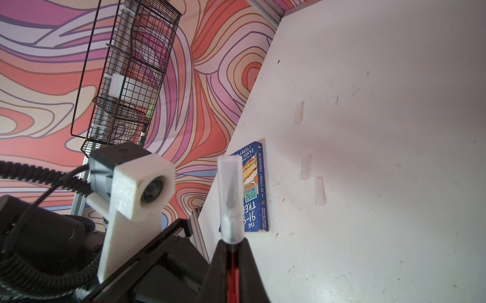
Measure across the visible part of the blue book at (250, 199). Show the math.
Physical size: about 19.6 cm
Opposite edges: (247, 145), (253, 232)
Size in the image = sqrt((253 - 247)^2 + (232 - 145)^2) = 87 px
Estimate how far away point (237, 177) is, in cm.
8.2
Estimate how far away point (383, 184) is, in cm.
22.0
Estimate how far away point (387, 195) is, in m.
0.214
